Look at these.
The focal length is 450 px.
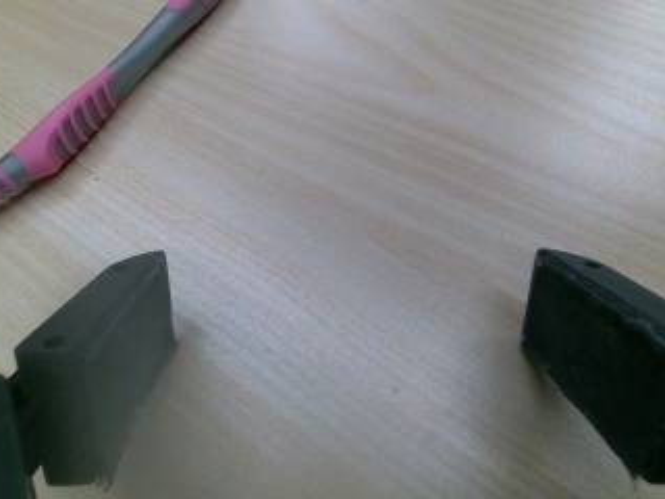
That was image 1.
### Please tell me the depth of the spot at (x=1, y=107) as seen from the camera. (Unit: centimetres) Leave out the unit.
13.4

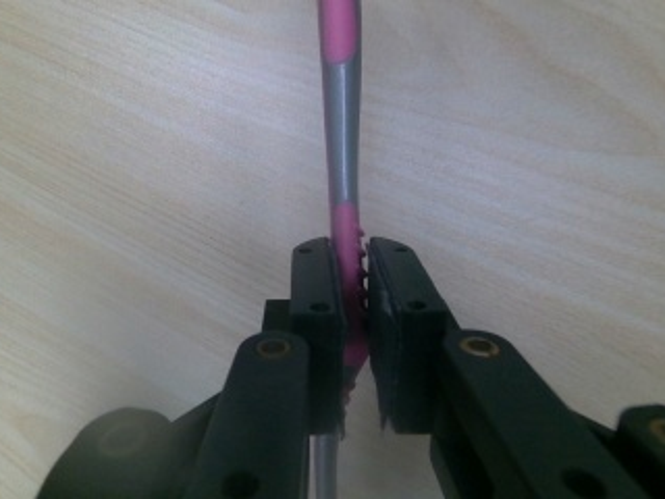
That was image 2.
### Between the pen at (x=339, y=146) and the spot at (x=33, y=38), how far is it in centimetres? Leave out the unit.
13.7

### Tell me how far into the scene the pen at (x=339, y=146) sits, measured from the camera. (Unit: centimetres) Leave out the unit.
8.7

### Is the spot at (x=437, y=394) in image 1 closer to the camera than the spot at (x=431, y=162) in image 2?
Yes.

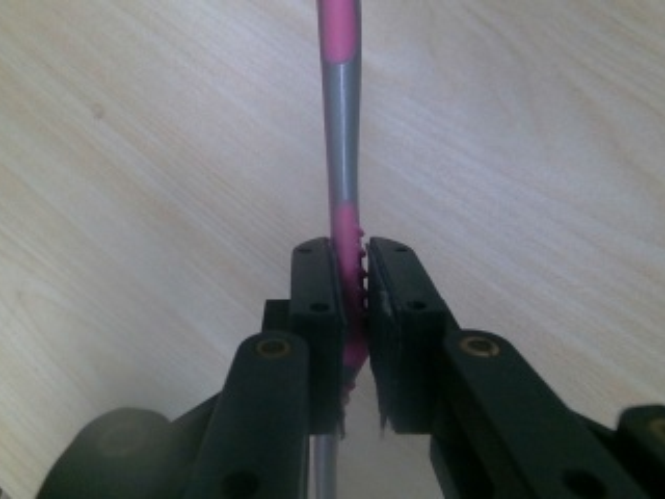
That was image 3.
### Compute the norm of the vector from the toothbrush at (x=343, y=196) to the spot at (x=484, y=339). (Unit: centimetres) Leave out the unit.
3.8

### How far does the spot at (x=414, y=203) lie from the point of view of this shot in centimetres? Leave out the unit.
16.5

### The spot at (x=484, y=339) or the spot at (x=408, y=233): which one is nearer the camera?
spot at (x=484, y=339)

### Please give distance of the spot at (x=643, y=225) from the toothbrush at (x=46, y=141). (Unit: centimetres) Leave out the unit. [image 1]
16.0

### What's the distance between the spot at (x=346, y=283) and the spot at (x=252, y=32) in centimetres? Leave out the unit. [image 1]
9.9

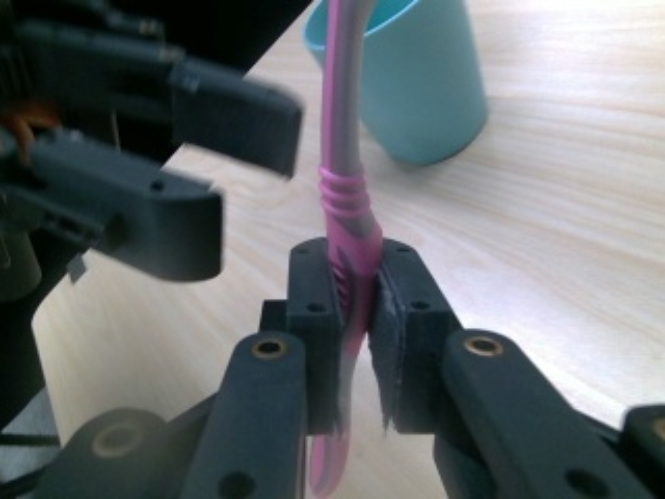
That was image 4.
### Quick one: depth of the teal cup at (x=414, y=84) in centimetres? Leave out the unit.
24.5

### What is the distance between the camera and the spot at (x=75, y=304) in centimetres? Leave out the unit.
44.0

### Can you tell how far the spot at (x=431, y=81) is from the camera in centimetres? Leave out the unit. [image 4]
24.6

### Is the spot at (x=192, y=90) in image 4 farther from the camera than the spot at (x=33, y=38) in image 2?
No.

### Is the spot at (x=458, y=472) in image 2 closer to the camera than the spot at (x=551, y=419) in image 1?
Yes.

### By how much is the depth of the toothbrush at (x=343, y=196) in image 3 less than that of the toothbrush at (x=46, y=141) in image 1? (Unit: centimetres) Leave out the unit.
2.3

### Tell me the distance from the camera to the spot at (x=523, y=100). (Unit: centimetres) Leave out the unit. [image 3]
16.1

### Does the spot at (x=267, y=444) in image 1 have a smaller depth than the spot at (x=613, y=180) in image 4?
Yes.

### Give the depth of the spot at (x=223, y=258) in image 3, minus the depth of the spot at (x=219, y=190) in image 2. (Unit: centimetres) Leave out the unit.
2.6

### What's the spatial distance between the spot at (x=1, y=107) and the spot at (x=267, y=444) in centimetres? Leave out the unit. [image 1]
13.0

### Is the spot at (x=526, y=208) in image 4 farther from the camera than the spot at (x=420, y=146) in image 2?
Yes.

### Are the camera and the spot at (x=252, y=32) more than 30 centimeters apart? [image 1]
No.

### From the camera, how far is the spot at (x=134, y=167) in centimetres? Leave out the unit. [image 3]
17.6

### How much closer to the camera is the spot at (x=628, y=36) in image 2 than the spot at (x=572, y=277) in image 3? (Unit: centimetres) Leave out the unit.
2.6

